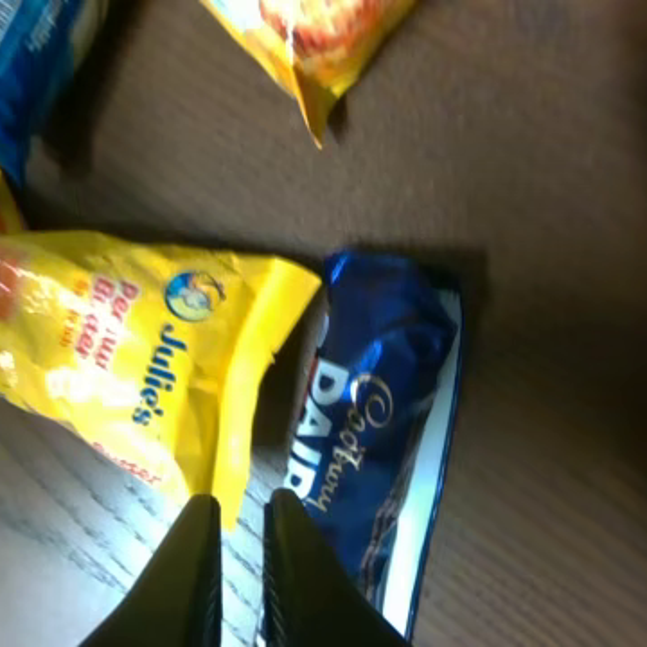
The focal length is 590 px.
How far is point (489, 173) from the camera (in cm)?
14.0
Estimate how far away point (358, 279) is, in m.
0.131
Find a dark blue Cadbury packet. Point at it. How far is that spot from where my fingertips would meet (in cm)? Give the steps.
Where the fingertips would meet: pixel (239, 535), depth ~ 9.5 cm
Dark blue Cadbury packet: pixel (387, 329), depth ~ 12.2 cm
Forward = object depth - fingertip depth = 12.2 - 9.5 = 2.7 cm
Right of the fingertips ~ 3.1 cm
Down from the fingertips ~ -3.3 cm
Total distance = sqrt(forward**2 + right**2 + down**2) = sqrt(2.7**2 + 3.1**2 + (-3.3)**2) = 5.3 cm
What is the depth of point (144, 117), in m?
0.162
